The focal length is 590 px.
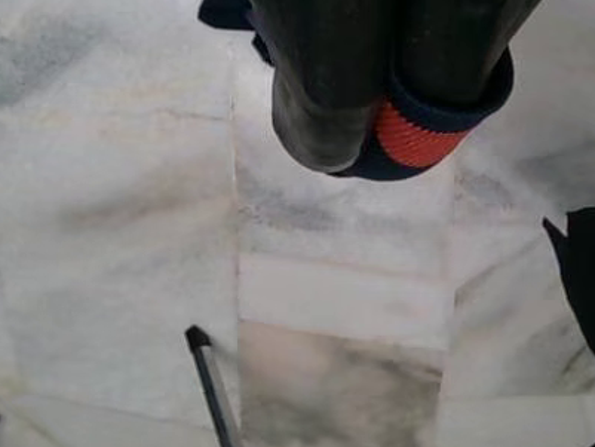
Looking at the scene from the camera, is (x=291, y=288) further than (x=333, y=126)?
Yes

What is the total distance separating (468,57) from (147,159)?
70.1 cm

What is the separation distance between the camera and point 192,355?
87.2cm

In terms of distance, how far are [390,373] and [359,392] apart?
0.06 m

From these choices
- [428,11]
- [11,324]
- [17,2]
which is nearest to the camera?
[428,11]

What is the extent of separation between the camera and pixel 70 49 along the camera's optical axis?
673mm

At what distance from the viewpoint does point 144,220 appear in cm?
77.2

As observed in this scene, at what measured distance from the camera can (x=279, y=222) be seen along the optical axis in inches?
29.94

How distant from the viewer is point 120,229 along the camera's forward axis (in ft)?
2.56

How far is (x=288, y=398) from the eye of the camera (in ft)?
2.95

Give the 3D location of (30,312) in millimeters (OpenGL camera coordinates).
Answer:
(-360, -119, -853)

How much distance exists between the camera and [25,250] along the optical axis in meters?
0.81

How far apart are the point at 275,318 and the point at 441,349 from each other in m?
0.24

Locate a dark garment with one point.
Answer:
[411,137]

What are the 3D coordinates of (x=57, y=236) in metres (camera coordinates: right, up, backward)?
(-0.303, -0.015, -0.790)

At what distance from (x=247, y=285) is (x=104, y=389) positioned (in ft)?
0.92

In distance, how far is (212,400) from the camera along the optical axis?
78.9cm

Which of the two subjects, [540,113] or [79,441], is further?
[79,441]
